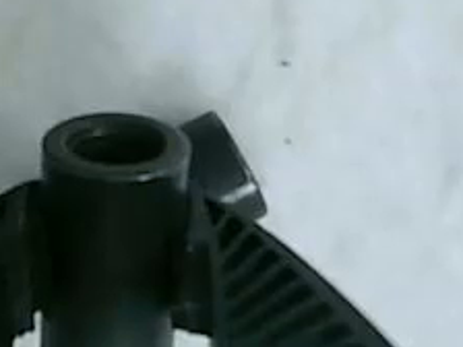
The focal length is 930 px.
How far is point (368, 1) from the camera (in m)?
0.15
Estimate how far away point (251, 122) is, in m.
0.15
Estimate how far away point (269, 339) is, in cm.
9.9
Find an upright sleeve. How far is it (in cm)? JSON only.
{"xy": [110, 306], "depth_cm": 12.3}
